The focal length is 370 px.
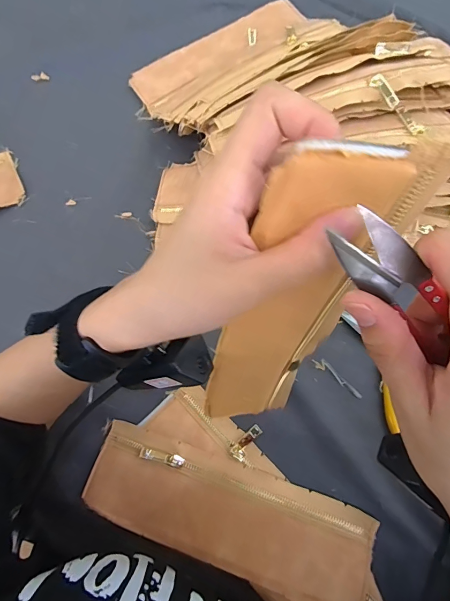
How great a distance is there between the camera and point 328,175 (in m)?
0.131

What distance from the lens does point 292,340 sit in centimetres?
24.5

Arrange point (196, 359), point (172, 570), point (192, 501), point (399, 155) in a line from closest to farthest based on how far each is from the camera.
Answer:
point (399, 155) < point (196, 359) < point (172, 570) < point (192, 501)

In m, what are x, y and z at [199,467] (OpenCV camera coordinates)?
(-0.022, 0.149, 0.331)

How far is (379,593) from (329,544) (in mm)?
55

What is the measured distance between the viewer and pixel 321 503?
1.059 ft

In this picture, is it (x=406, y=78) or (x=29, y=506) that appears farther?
(x=406, y=78)

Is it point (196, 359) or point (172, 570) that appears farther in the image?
point (172, 570)

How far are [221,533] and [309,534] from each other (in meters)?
0.075

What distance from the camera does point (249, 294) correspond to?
0.156 m

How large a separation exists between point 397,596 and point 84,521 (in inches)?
10.71

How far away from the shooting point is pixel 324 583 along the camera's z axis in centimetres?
29.7

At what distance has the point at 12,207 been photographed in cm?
44.5

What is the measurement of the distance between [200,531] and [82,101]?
0.523 metres

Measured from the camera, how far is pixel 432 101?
0.383m

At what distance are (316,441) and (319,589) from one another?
0.375 feet

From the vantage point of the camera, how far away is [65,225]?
0.439 metres

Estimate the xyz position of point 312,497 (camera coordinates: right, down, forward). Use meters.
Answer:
(0.078, 0.175, 0.325)

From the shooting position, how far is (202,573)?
0.296 meters

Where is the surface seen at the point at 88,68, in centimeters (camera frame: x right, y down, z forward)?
(-18.5, -31.4, 51.9)

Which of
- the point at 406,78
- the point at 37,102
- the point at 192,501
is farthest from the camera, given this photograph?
the point at 37,102

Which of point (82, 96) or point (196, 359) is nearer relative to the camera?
point (196, 359)

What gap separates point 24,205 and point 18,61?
0.721 feet
